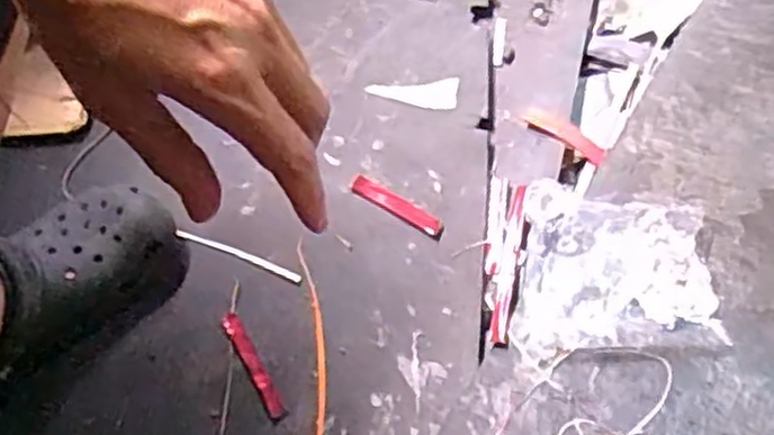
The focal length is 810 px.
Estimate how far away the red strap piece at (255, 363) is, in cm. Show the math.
Opposite edges: (225, 314), (282, 421)
Real span ≈ 9.1 cm
Span in pixels = √((282 - 225)² + (421 - 314)²) = 121 px
Depth = focal length · real span / span in pixels = 810 · 9.1 / 121 = 60.9 cm
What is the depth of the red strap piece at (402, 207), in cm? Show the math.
Opposite edges: (352, 180), (442, 233)
Real span ≈ 8.3 cm
Span in pixels = √((442 - 352)² + (233 - 180)²) = 104 px
Depth = focal length · real span / span in pixels = 810 · 8.3 / 104 = 64.6 cm
